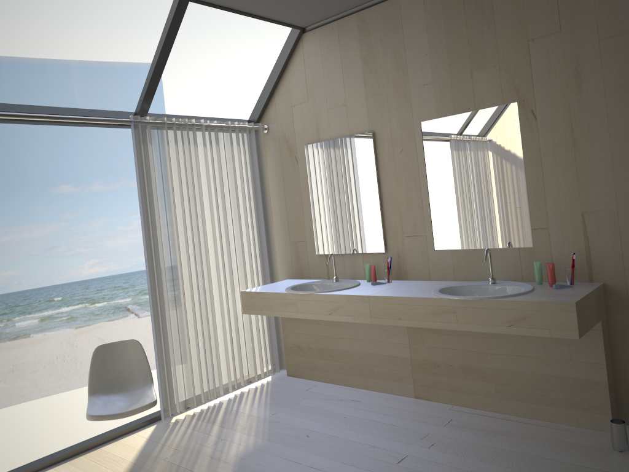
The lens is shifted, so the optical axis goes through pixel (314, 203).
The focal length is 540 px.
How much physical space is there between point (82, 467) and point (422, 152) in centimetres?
284

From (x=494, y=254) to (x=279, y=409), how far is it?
1.78 metres

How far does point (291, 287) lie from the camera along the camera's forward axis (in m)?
4.00

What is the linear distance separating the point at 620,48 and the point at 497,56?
662mm

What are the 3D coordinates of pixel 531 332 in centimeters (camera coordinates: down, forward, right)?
(64, 272, 108)

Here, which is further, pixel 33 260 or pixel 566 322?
pixel 33 260

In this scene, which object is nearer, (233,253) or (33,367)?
(233,253)

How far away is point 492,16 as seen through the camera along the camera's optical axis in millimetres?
3282

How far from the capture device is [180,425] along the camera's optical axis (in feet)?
11.9

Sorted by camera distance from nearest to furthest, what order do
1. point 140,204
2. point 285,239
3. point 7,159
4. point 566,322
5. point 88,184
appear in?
point 566,322, point 140,204, point 285,239, point 7,159, point 88,184

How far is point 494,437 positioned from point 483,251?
42.4 inches

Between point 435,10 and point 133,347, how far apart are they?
2846 mm

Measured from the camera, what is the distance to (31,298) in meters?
12.4

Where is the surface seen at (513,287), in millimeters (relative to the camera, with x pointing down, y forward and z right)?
(478, 3097, 1132)

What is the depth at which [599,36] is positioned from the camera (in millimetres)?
2909

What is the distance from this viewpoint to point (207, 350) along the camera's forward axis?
4.00 meters

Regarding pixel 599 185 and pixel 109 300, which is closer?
pixel 599 185

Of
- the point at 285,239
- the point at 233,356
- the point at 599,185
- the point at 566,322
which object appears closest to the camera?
the point at 566,322

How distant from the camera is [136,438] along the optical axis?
3488 mm

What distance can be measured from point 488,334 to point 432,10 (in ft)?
6.82

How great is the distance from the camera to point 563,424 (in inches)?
119

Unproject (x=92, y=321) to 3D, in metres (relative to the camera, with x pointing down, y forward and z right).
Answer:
(2.84, 13.11, -5.35)

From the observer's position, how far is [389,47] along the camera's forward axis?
3.77 meters
